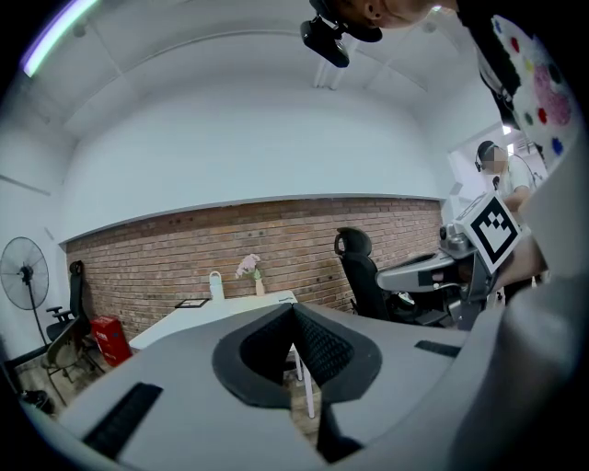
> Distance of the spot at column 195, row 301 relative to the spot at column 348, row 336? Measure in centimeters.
113.2
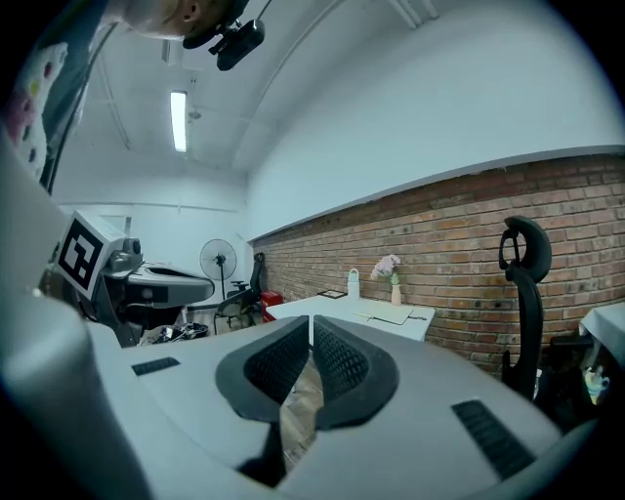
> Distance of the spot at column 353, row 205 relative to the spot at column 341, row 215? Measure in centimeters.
17.8
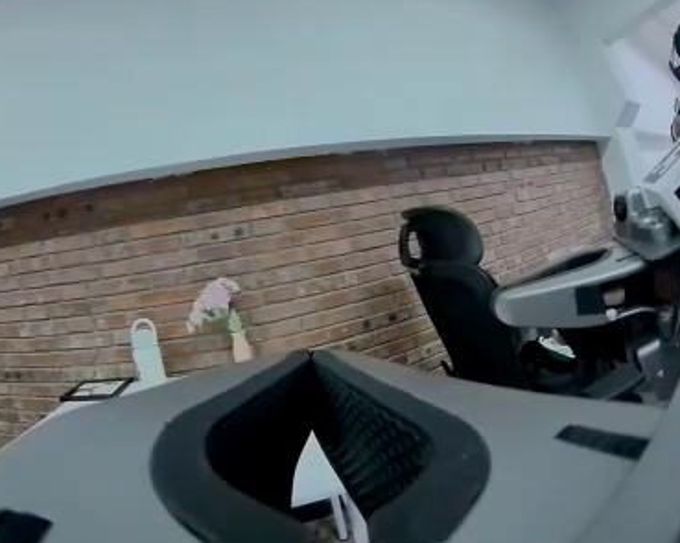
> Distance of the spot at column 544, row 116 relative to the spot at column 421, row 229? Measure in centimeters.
121.9
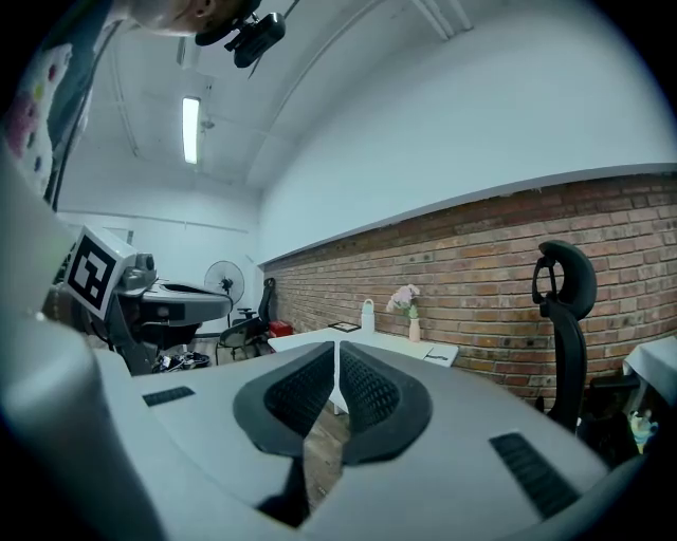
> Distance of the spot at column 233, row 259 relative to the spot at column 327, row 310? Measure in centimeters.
241.9
